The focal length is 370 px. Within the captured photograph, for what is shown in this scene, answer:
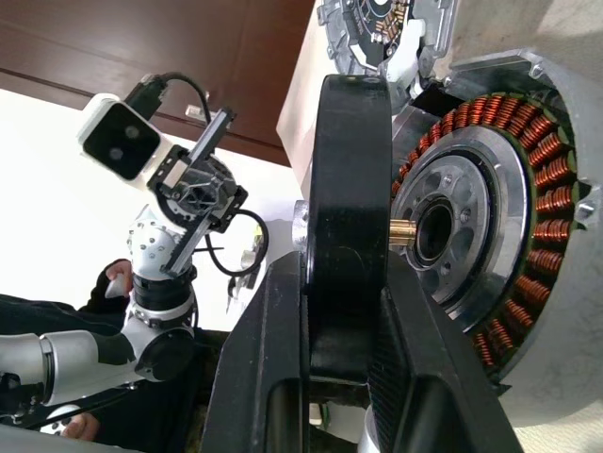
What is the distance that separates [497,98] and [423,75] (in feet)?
0.129

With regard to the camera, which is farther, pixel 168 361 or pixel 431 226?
pixel 168 361

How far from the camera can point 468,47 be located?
0.563ft

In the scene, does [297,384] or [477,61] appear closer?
[297,384]

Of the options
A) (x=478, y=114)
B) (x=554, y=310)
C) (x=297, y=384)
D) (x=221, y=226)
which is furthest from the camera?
(x=221, y=226)

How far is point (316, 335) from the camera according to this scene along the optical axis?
0.240 feet

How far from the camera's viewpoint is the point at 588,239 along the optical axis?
8.0cm

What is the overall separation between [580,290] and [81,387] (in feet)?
1.163

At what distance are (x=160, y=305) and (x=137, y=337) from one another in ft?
0.122

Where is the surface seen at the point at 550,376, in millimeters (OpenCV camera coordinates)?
(61, 36, 88)

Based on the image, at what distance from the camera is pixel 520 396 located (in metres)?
0.092

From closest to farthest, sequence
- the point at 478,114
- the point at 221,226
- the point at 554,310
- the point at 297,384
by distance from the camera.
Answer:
the point at 297,384 < the point at 554,310 < the point at 478,114 < the point at 221,226

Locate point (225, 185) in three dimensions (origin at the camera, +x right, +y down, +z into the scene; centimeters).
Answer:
(-5.1, -2.9, 26.7)

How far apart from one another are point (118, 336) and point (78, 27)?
996mm

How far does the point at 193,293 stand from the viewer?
0.375 m

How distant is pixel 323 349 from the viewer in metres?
0.074

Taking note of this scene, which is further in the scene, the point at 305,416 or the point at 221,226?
the point at 221,226

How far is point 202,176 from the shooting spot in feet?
0.849

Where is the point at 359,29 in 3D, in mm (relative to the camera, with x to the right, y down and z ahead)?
(29, -90, 170)

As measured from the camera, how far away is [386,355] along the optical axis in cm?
6.5

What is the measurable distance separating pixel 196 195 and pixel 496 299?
20.5 cm

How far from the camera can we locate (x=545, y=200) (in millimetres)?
93
